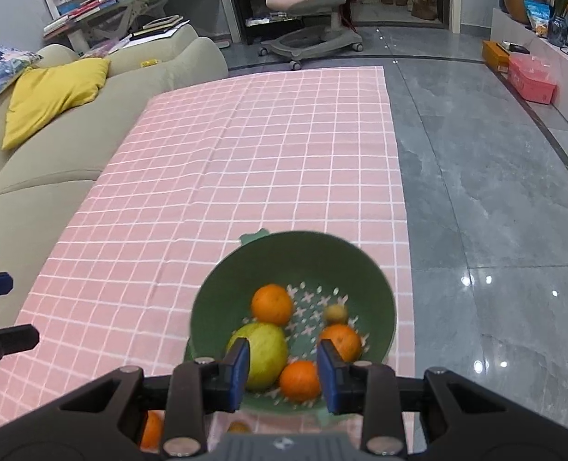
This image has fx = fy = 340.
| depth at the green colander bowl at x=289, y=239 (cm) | 38.1 |
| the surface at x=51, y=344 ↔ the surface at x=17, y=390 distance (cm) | 10.4 |
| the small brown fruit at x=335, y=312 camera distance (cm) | 36.9 |
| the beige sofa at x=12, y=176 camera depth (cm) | 85.6 |
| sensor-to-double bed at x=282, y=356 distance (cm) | double bed not found |
